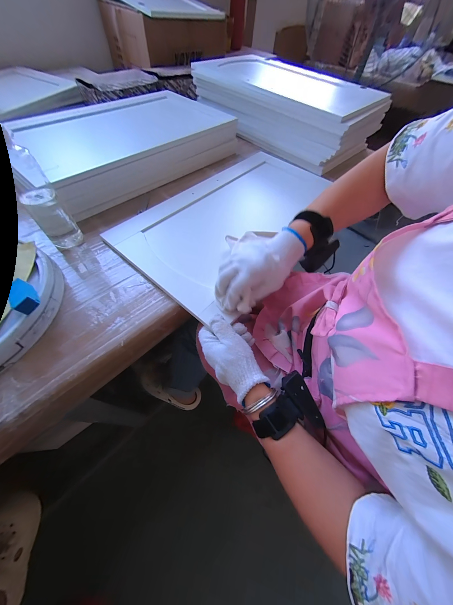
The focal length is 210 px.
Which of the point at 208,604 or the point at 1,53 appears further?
the point at 1,53

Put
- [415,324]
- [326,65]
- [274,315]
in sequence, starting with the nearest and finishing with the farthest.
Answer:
[415,324]
[274,315]
[326,65]

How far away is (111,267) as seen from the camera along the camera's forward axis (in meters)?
0.41

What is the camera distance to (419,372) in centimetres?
15.3

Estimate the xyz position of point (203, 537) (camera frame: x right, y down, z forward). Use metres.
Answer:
(-0.097, 0.995, 0.872)

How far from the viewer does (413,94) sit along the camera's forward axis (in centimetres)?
124.5

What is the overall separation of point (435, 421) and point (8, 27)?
1670mm

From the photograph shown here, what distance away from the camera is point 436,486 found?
0.14 metres

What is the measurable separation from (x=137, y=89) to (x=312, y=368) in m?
1.02

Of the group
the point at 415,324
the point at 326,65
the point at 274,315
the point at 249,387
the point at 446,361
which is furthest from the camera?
the point at 326,65

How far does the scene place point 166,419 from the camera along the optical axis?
3.559ft

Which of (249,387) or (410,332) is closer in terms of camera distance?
(410,332)

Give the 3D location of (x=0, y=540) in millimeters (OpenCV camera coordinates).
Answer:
(-547, 575, 498)

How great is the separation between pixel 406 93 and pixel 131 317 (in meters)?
2.05

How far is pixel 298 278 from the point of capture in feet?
1.54

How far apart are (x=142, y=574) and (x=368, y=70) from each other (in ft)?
9.87

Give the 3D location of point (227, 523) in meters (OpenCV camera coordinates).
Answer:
(0.004, 0.994, 0.926)

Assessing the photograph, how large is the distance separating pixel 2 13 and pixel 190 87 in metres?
0.75

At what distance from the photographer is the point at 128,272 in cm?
40.2

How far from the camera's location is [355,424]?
0.20 metres

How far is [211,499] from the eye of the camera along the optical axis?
0.98 metres

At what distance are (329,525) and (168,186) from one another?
2.328 ft

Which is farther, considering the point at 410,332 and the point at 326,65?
the point at 326,65
